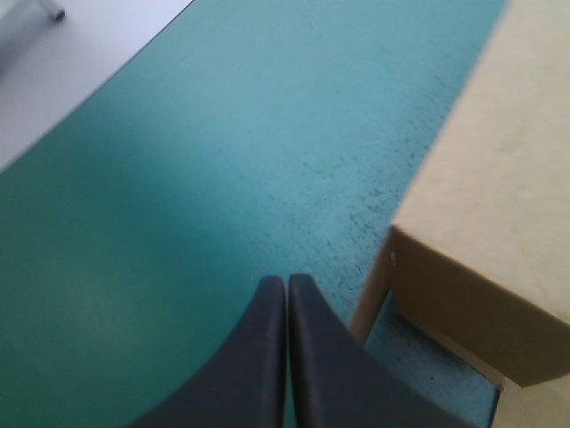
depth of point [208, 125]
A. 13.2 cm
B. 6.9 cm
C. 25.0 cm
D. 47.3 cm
D. 47.3 cm
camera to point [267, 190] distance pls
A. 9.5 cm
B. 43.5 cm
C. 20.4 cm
B. 43.5 cm
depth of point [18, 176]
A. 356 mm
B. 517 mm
B. 517 mm
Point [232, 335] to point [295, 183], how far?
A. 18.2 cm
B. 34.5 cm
B. 34.5 cm
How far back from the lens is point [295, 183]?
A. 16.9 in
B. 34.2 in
A. 16.9 in
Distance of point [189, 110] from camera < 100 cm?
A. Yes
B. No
A. Yes
